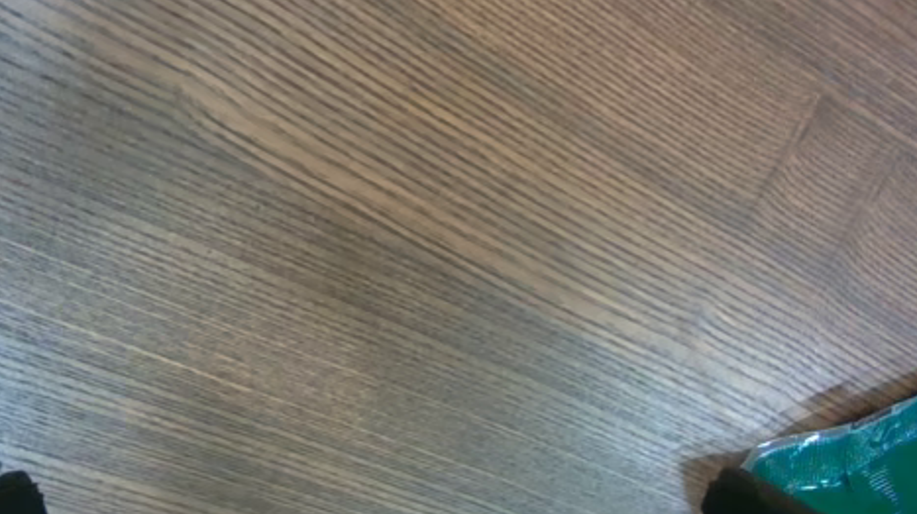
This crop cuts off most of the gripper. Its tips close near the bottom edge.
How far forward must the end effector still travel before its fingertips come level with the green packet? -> The approach depth from the fingertips to the green packet is about 9.5 cm.
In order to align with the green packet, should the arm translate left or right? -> Horizontally, the green packet is offset from the gripper to the right.
